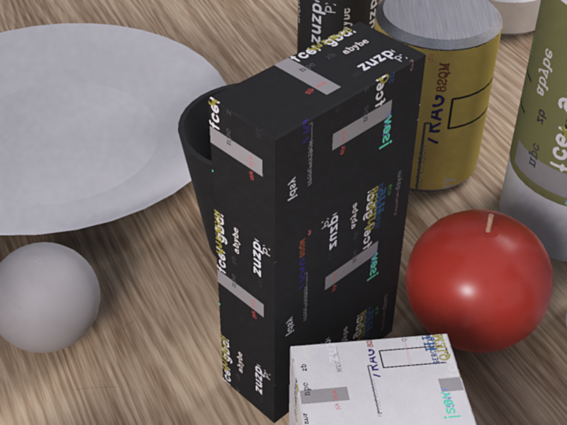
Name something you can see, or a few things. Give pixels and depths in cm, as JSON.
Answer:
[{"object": "ball", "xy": [47, 297], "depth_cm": 46.3}]

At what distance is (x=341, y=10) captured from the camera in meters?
0.60

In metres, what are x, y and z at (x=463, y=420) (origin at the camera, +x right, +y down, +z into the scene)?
(0.073, 0.084, 0.384)

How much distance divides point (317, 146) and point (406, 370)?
0.10 metres

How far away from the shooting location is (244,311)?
434mm

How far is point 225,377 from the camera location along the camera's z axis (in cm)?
48.3

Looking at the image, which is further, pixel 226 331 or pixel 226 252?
pixel 226 331

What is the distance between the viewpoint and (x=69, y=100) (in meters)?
0.67

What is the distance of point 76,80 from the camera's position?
68.7 centimetres

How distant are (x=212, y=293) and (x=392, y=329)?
4.03 inches

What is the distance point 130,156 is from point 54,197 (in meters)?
0.06

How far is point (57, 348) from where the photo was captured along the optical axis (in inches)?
18.92

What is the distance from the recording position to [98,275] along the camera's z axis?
0.54 meters

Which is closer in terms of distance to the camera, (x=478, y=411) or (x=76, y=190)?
(x=478, y=411)

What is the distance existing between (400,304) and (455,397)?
13.8 centimetres

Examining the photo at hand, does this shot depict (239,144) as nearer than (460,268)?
Yes

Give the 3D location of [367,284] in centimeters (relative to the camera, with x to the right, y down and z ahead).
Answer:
(4.1, 3.5, 46.4)

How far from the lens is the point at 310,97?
0.37 m
